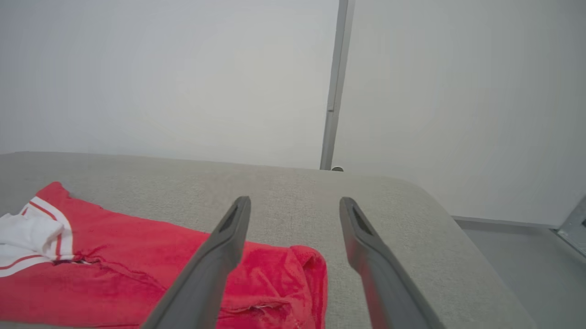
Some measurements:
Question: Can you tell how far the garment seen at [114, 269] is from the camera? Use cm.
Answer: 21.9 centimeters

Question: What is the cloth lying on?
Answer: A table.

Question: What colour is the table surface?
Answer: The table surface is grey.

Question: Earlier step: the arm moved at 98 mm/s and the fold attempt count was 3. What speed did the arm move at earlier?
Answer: The arm moved at 98 mm/s.

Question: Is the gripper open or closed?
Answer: It is open.

Question: I want to know how far pixel [303, 148] is from the camera. Use cm.
Answer: 69.8 centimeters

